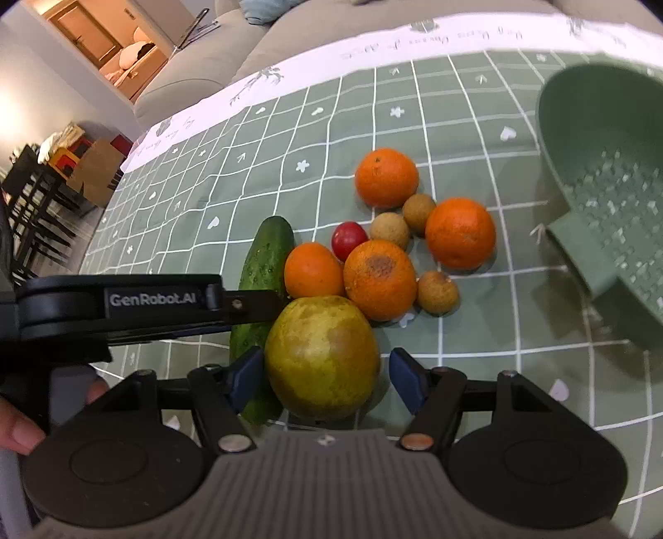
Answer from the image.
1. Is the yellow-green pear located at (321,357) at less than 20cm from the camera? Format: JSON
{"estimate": true}
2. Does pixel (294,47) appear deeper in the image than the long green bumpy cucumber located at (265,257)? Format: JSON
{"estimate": true}
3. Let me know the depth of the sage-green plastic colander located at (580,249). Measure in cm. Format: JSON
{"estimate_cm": 8.4}
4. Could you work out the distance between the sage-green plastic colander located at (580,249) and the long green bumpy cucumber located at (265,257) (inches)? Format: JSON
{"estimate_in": 7.4}
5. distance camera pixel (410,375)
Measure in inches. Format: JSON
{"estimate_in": 4.1}
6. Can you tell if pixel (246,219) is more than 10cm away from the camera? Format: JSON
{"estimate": true}
